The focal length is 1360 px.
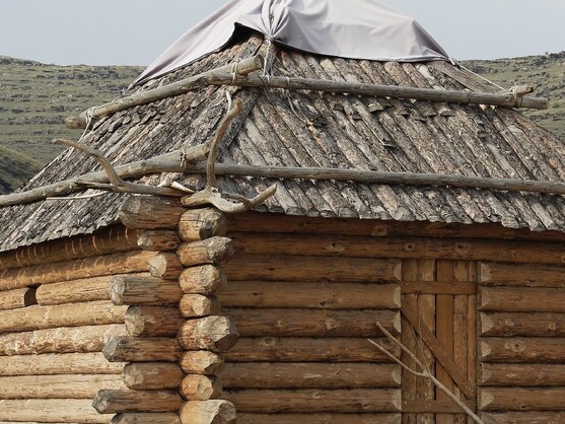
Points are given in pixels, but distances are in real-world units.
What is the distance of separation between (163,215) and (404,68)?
4488 millimetres

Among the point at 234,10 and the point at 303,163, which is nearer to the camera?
the point at 303,163

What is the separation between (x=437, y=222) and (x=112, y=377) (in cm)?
353

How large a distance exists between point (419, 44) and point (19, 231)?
5.10 metres

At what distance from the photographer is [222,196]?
1217 centimetres

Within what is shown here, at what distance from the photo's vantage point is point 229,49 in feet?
51.9

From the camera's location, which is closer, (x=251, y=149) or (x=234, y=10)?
(x=251, y=149)

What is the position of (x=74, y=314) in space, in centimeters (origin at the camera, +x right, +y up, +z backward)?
(-215, -107, -1420)

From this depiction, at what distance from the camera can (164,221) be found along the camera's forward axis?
40.9 feet

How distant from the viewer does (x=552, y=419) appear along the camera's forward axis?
14241 mm

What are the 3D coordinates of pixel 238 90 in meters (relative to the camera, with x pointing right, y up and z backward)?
(-0.45, 1.26, -14.13)

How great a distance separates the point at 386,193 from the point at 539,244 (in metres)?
2.04

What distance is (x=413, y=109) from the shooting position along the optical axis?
49.4 feet

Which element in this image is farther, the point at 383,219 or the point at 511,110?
the point at 511,110

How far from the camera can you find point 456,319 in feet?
45.8

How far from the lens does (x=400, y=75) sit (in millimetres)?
15558

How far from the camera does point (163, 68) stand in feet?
55.7

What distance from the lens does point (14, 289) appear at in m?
15.8

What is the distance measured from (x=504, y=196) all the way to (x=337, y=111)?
6.65ft

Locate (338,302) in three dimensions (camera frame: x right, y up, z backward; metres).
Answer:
(0.55, -0.89, -13.33)

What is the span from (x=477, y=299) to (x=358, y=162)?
194 cm
